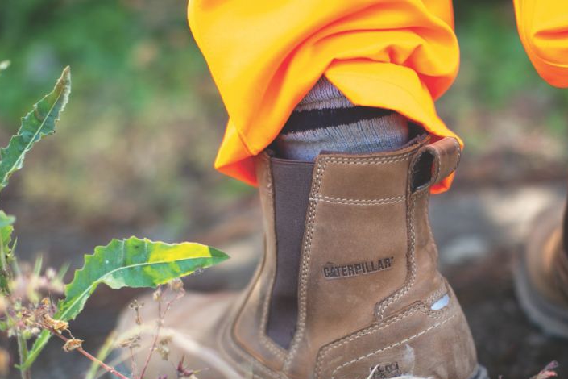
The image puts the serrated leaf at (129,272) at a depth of 63.2 cm.
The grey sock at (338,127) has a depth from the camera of 62.7 cm.
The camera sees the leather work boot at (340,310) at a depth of 65.6 cm.
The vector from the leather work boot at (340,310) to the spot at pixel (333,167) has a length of 9.8 cm.
